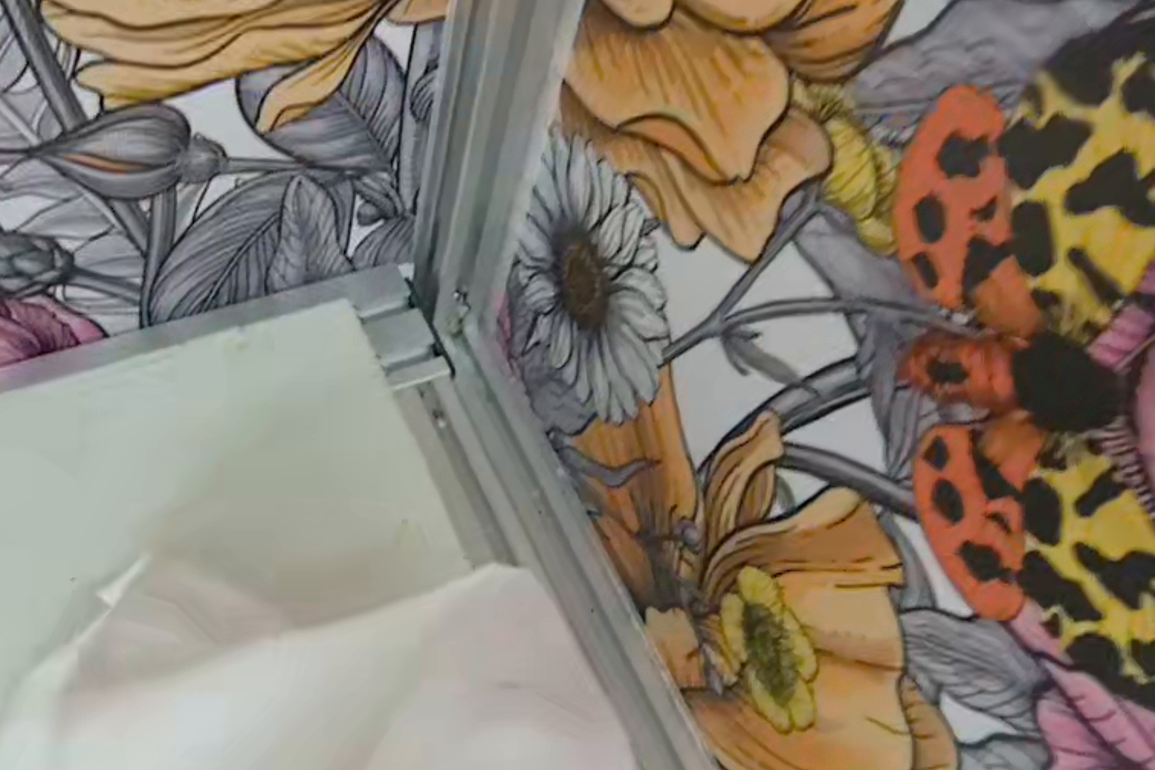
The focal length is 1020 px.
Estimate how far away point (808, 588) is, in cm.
37.1
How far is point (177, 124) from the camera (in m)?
0.410
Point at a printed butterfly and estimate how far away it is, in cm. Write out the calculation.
Location: (1042, 193)
Opposite edges: (1050, 59), (1051, 636)
Size in pixels = sqrt((1051 - 1050)**2 + (636 - 59)**2) = 577 px
True size ~ 14.0 cm
Distance from the camera = focal length * true size / size in pixels = 1020 * 14.0 / 577 = 24.7 cm
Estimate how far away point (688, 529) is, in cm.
43.4
